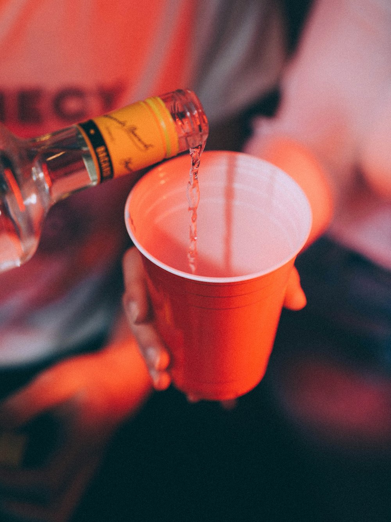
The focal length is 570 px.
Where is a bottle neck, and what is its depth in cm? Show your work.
Position in the image: (118, 143)
Edges: (35, 173), (204, 114)
Apparent size = √((204 - 35)² + (173 - 114)²) = 179 px
Physical size ≈ 8.0 cm
Distance = focal length × physical size / apparent size = 570 × 8.0 / 179 = 25.5 cm
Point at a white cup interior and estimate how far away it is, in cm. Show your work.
Position in the image: (225, 217)
Edges: (125, 214), (309, 220)
Apparent size = √((309 - 125)² + (220 - 214)²) = 184 px
Physical size ≈ 10.9 cm
Distance = focal length × physical size / apparent size = 570 × 10.9 / 184 = 33.8 cm
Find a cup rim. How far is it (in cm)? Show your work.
Position in the image: (207, 277)
Edges: (131, 236), (311, 224)
Apparent size = √((311 - 131)² + (236 - 224)²) = 180 px
Physical size ≈ 8.1 cm
Distance = focal length × physical size / apparent size = 570 × 8.1 / 180 = 25.6 cm
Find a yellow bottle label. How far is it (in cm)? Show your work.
Position in the image: (131, 138)
Edges: (90, 152), (173, 123)
Apparent size = √((173 - 90)² + (152 - 123)²) = 88 px
Physical size ≈ 3.9 cm
Distance = focal length × physical size / apparent size = 570 × 3.9 / 88 = 25.3 cm
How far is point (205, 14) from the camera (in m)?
0.40
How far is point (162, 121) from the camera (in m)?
0.25
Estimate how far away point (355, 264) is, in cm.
45.1
